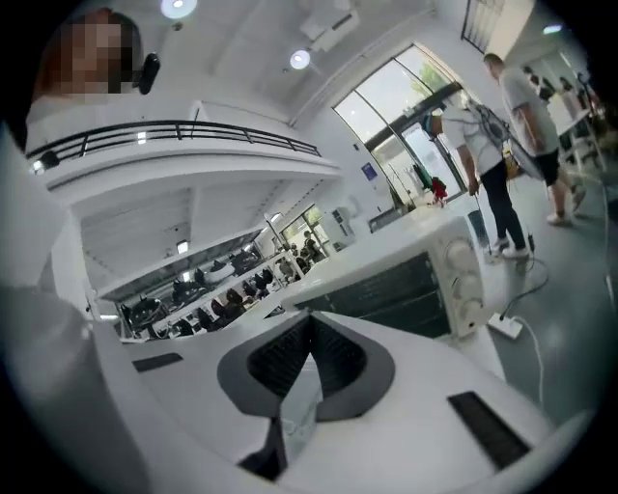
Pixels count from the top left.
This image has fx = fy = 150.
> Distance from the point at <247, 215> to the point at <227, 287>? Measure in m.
3.11
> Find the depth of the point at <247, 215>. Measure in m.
3.92
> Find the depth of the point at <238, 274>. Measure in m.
1.42
